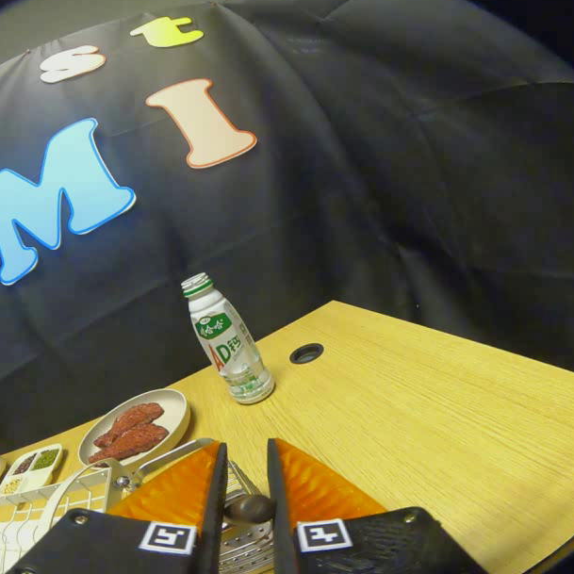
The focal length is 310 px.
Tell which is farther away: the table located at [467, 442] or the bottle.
the bottle
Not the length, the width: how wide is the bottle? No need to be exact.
approximately 6 centimetres
